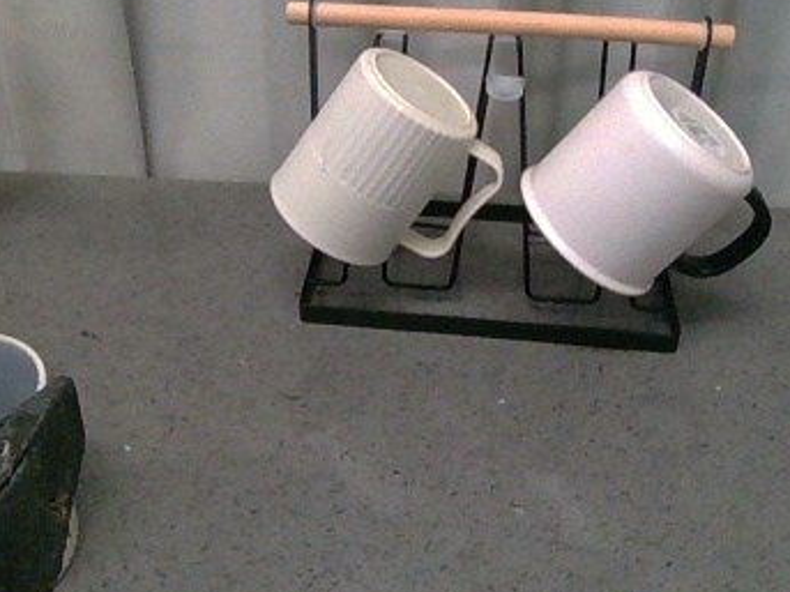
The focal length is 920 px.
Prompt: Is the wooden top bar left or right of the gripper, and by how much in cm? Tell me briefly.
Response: About 6.8 centimetres right.

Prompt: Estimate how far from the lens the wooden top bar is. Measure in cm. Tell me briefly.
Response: It's roughly 51.5 centimetres from the lens.

